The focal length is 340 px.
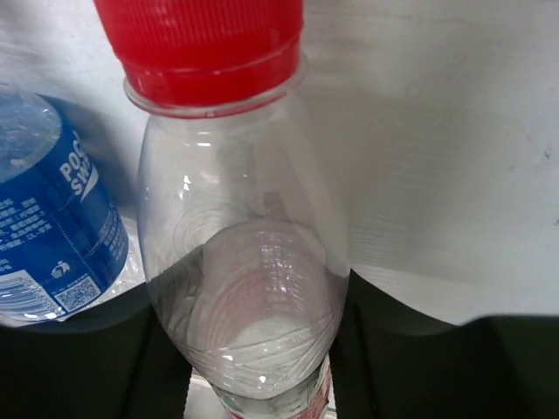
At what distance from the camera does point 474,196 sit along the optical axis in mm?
110

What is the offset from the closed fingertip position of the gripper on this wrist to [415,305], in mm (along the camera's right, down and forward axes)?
(73, 28, 18)

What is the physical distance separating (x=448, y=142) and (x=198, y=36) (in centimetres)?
7.3

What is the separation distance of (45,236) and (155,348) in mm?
60

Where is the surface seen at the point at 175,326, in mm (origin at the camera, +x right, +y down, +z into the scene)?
(-28, 30, 91)

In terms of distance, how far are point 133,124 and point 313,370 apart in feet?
0.341

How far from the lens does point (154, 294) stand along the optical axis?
3.59 inches

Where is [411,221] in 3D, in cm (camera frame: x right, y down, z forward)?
(4.9, 0.2, 12.5)

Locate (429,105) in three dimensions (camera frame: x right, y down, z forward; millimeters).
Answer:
(40, -30, 92)

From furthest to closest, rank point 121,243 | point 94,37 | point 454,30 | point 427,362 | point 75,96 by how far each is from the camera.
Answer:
point 121,243
point 75,96
point 94,37
point 454,30
point 427,362

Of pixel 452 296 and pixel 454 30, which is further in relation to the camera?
pixel 452 296

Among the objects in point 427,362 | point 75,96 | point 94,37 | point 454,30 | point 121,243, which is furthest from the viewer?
point 121,243

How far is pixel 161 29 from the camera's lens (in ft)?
0.217

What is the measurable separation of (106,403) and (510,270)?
0.140 meters

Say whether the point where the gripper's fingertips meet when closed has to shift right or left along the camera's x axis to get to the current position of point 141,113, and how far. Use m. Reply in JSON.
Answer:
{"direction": "left", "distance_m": 0.043}

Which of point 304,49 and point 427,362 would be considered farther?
point 304,49

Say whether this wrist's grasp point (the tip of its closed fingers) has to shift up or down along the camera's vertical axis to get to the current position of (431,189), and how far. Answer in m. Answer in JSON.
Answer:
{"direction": "up", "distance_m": 0.025}

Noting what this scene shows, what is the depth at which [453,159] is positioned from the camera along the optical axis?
102mm

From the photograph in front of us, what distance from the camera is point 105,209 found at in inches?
5.44

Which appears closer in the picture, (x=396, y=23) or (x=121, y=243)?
(x=396, y=23)

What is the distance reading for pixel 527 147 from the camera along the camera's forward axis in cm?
9.3

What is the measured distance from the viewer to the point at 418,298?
0.530 feet

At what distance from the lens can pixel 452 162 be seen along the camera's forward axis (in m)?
0.103

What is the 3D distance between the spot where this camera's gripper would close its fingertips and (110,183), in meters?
0.079

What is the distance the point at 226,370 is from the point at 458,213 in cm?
9.0

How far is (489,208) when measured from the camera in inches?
4.40

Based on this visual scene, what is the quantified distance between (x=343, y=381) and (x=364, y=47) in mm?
91
